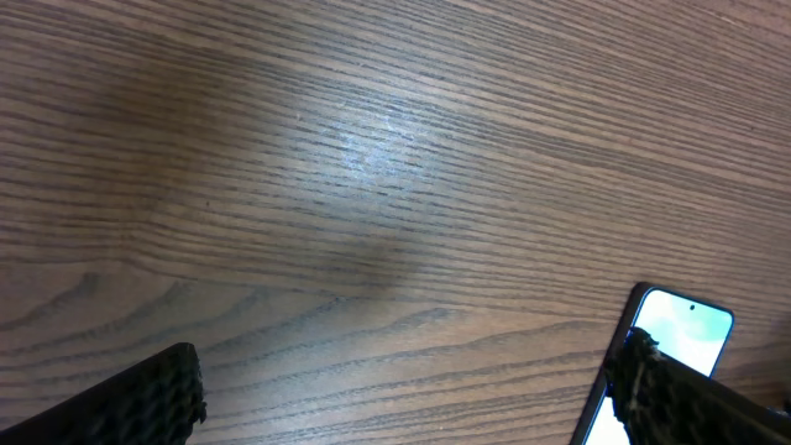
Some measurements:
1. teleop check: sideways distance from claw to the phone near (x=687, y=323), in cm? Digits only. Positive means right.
17.0
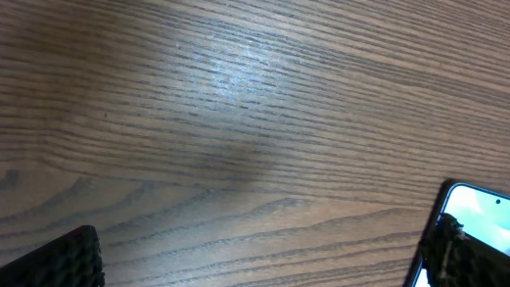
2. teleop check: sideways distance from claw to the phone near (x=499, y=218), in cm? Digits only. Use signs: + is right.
18.4
